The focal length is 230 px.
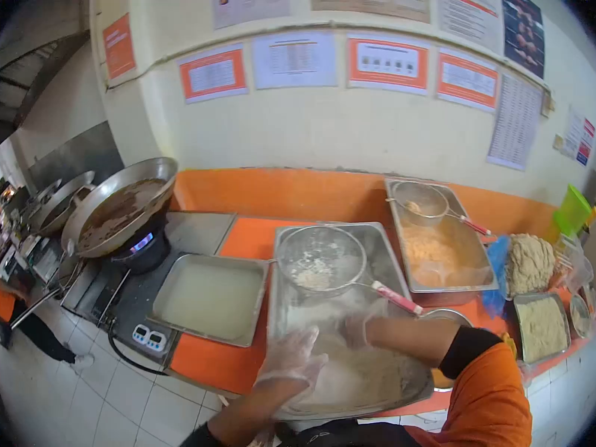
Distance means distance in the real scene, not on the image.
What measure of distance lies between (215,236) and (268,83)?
0.68m

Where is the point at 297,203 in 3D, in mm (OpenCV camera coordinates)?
(-1, -96, 1127)

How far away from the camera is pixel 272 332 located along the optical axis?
440mm

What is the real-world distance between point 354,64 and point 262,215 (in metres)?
0.89

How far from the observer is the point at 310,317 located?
597 mm

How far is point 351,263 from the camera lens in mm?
736

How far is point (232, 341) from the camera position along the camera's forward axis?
1.500 ft

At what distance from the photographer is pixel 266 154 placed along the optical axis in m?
0.97

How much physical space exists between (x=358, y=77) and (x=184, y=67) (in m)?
0.70

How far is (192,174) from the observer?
3.425ft

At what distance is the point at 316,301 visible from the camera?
2.137ft

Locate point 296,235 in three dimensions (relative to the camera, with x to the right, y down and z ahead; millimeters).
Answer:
(-5, 34, 678)

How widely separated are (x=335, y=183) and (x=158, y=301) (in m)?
0.83

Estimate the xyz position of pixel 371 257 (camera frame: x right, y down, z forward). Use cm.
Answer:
(24.1, 11.2, 71.6)

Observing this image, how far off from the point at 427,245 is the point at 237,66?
99.7 centimetres

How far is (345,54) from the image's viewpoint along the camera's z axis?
0.61 metres

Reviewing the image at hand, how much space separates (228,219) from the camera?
966 millimetres

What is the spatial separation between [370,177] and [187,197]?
0.93 metres
